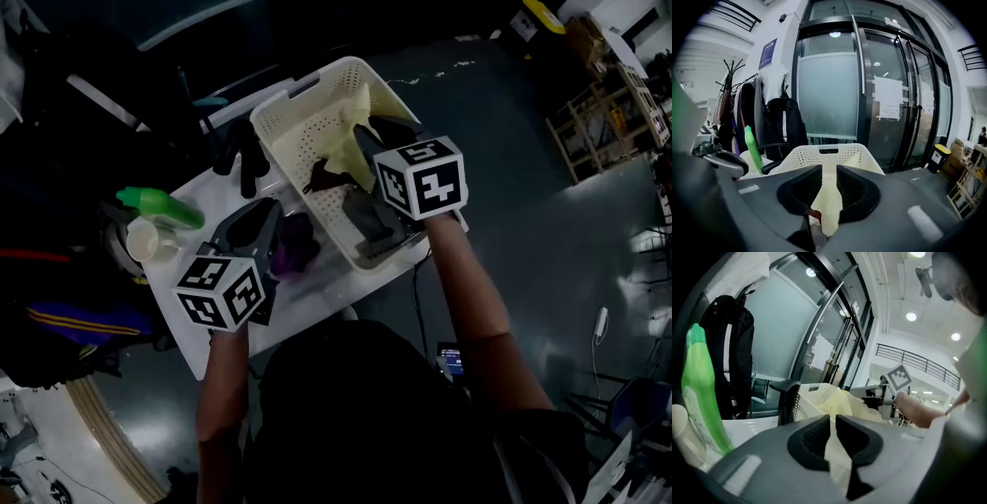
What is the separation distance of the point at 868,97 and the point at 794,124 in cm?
91.1

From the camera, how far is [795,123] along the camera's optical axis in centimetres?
50.6

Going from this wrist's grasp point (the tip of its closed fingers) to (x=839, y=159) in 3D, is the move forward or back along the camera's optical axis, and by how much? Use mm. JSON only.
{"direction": "forward", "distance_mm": 164}

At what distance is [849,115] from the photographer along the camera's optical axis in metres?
0.99

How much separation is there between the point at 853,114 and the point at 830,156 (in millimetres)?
832

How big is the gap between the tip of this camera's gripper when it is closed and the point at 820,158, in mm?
182

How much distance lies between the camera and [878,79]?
0.77 meters

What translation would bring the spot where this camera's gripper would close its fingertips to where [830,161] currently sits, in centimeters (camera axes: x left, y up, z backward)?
(-1.0, -7.8, -16.9)

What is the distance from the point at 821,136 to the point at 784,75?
2.913 feet

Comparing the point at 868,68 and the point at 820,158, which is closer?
the point at 820,158

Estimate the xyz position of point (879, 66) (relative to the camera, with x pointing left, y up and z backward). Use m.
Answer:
(-0.688, 0.831, -0.725)

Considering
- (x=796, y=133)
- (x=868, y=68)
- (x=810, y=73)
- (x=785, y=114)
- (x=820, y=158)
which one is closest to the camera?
(x=820, y=158)

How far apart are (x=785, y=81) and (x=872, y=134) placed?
119.3cm

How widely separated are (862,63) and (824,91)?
1.995 ft

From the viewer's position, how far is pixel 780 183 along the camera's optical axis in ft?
0.14

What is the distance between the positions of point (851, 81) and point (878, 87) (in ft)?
1.19

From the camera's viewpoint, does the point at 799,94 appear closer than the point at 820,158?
No

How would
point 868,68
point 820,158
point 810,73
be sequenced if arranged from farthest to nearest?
point 810,73 → point 868,68 → point 820,158

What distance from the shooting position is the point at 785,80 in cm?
54.5

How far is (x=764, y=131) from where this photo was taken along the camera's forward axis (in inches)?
16.37

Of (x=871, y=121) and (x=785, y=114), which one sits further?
(x=871, y=121)

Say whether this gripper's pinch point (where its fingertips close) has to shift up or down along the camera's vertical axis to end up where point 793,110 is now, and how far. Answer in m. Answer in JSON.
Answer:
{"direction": "up", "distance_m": 0.182}

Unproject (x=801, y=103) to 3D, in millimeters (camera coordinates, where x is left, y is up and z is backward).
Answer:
(429, 360, -1066)

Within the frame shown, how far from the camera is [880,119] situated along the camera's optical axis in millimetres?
892

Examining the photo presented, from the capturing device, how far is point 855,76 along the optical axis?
0.85 meters

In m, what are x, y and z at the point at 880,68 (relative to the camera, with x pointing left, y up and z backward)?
(-0.692, 0.801, -0.731)

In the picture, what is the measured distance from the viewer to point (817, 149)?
26.6cm
